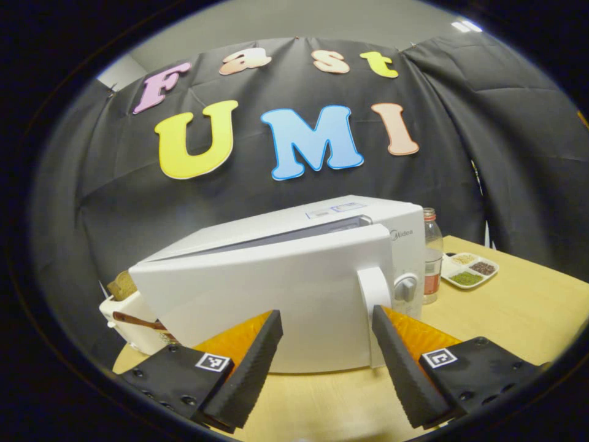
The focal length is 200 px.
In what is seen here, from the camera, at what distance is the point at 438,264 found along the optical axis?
12.36 inches

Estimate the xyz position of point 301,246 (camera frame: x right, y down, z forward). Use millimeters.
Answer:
(6, 24, 164)

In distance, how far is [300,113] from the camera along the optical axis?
0.70 m

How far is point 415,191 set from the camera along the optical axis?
2.449 feet

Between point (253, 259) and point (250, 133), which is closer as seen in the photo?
point (253, 259)

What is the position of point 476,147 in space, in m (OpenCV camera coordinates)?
(0.875, -0.429, 0.581)

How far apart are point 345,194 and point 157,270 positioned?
2.319ft

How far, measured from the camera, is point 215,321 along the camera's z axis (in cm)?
18.7

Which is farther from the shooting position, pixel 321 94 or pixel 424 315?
pixel 321 94

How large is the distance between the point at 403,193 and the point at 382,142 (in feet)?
0.92

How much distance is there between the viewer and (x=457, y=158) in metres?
0.68

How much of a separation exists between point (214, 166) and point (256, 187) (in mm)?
186

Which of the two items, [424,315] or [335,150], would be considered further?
[335,150]

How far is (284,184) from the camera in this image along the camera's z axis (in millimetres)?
712

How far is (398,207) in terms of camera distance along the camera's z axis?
0.776 feet

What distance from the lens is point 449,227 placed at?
2.376ft

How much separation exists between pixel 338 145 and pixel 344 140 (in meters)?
0.04

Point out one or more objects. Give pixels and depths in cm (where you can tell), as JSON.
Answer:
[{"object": "white toaster", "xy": [123, 309]}, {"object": "white microwave", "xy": [274, 258], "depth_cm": 16.3}, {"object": "wooden table", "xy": [519, 314]}, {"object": "clear bottle", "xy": [432, 264]}]
